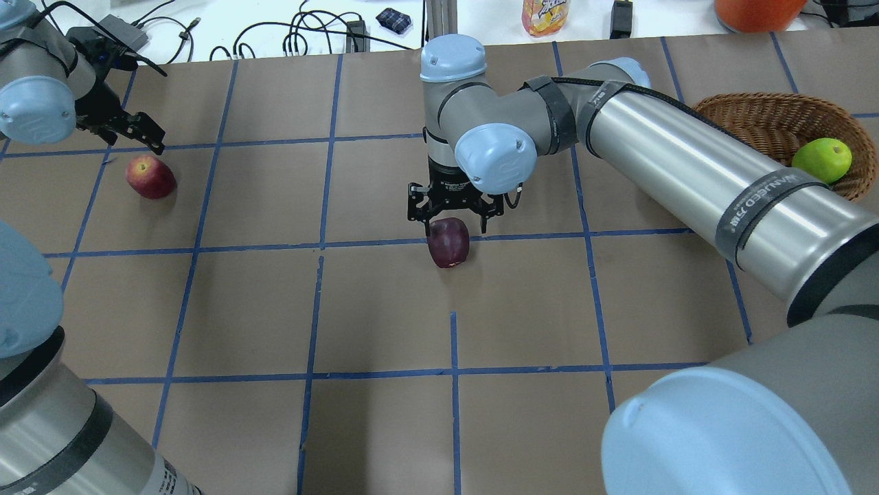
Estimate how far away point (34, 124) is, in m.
0.558
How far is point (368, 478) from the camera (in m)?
0.727
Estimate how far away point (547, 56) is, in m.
1.049
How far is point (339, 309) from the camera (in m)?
0.839
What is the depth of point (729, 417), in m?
0.201
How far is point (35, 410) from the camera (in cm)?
33.0
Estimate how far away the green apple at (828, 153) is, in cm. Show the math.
Physical span ≈ 5.8 cm
Endpoints: (818, 167), (838, 139)
Apparent span = √((838 - 818)² + (167 - 139)²) = 34 px
Focal length ≈ 480 px
Depth = focal length × physical span / apparent span = 480 × 5.8 / 34 = 81.9 cm
